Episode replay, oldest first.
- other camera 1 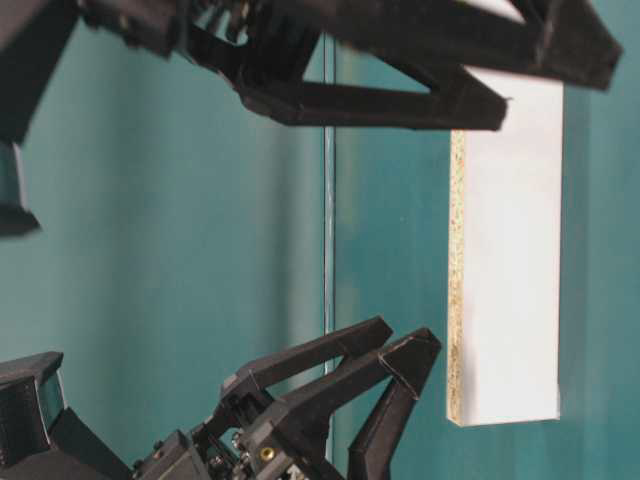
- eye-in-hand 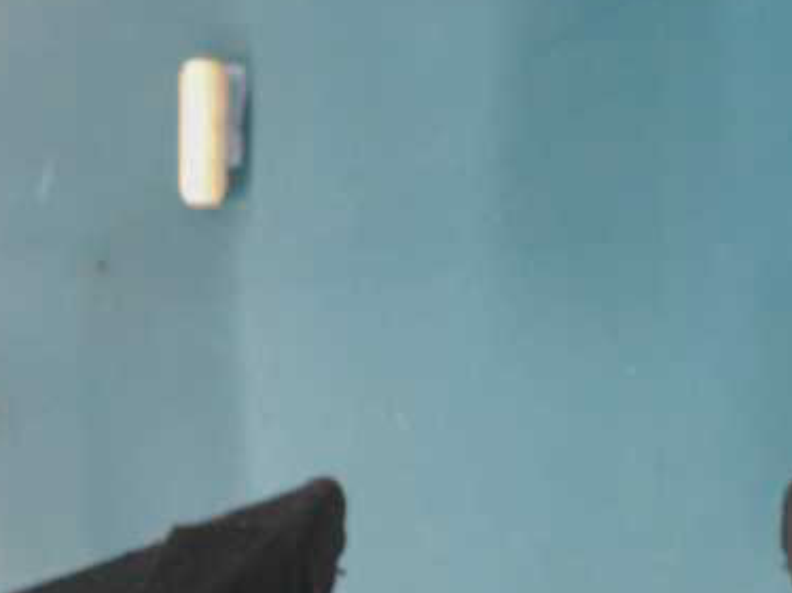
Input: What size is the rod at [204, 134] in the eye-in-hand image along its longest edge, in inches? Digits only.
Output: 1.0
